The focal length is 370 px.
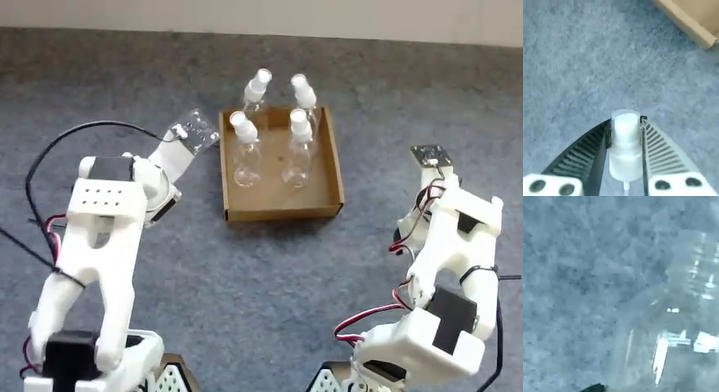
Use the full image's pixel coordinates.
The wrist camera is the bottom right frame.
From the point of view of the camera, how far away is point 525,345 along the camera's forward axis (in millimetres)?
134

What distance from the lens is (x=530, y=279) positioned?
0.414 ft

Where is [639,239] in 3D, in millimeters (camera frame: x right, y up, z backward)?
(6, 17, -118)

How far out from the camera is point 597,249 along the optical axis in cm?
12.1

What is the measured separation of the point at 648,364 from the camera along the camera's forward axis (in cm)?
12.4

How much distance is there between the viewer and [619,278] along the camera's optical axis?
4.82 inches

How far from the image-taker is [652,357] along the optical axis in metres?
0.12

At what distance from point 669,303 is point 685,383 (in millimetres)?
28

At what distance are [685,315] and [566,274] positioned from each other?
0.04 metres

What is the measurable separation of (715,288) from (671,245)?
2.0cm

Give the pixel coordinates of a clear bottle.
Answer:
[694, 293]

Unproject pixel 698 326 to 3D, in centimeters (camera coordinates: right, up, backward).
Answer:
(2.6, -1.0, -12.0)

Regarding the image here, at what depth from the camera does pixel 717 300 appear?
11.8 cm

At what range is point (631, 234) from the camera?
11.8 cm

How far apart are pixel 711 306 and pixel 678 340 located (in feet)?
0.05
